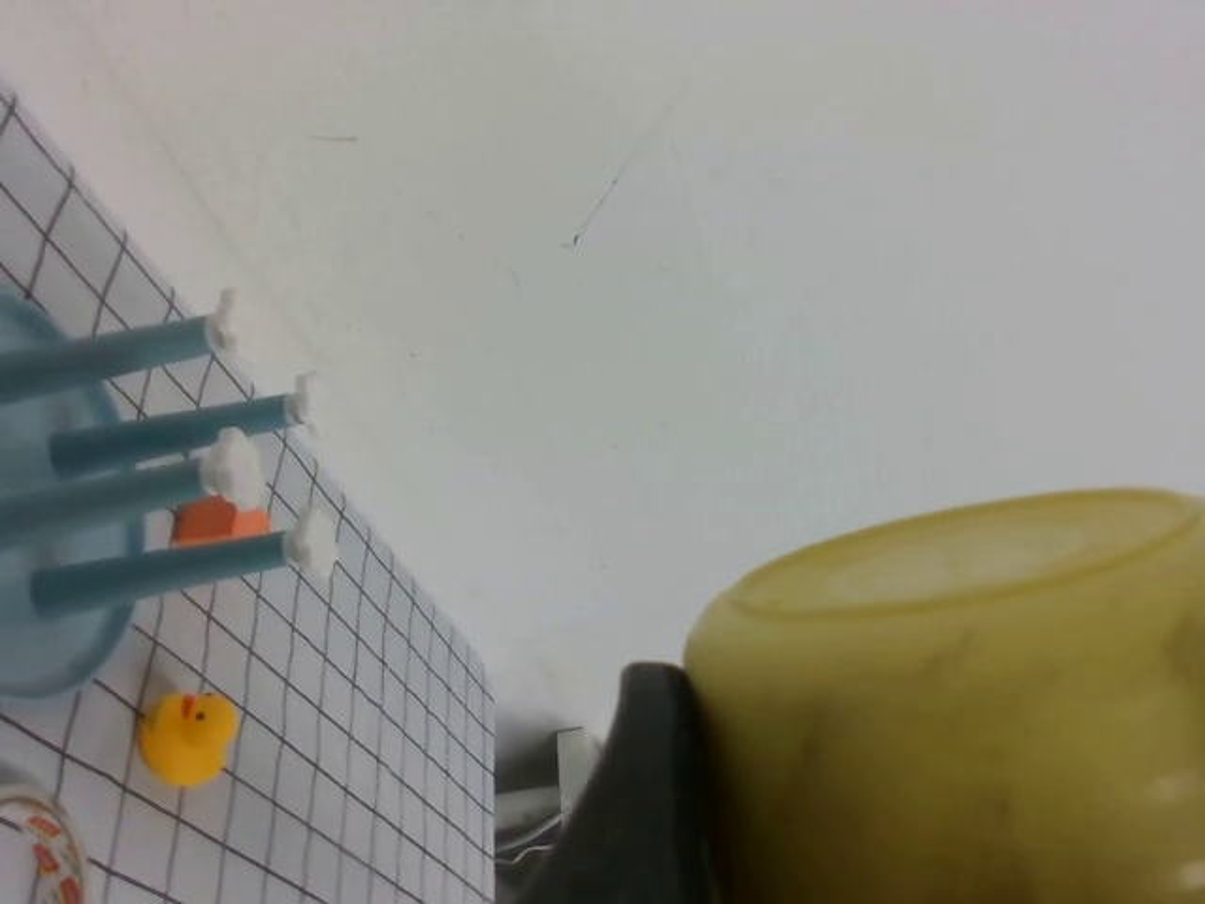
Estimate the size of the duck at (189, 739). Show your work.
Physical span ≈ 5.2 cm
Opposite edges: (189, 694), (189, 786)
Span in the image = 786 - 694 = 92 px
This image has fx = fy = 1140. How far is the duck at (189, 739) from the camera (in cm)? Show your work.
Depth = focal length · physical span / span in the image = 1140 · 5.2 / 92 = 64.4 cm
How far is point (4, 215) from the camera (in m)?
0.624
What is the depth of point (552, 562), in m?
1.013
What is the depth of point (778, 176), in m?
0.678
